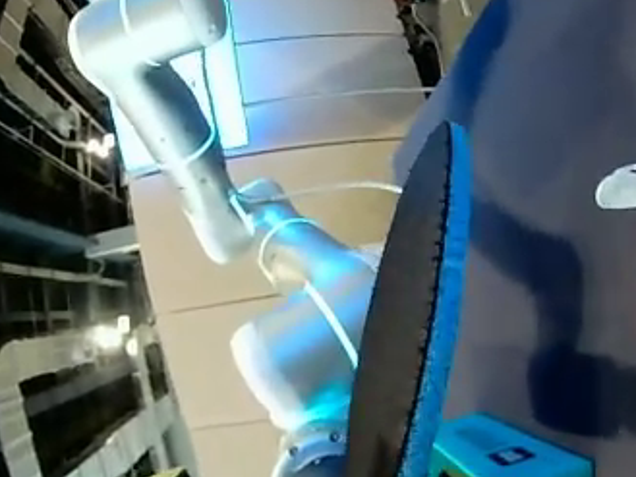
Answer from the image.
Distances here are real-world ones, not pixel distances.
what is distance between the spot at 26,253 and the spot at 459,0 approx 550 centimetres
Camera distance of the spot at 607,31? It's about 30 centimetres away.
Quick one: depth of the spot at 459,0? It's roughly 190 centimetres from the lens.
